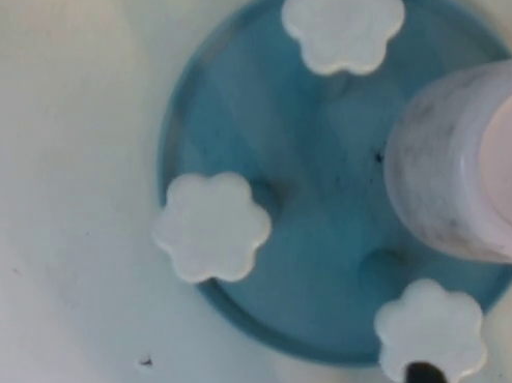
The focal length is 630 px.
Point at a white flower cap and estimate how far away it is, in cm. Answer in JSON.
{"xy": [342, 21], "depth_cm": 17.3}
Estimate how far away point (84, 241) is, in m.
0.321
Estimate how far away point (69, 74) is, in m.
0.314
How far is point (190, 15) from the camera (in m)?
0.313
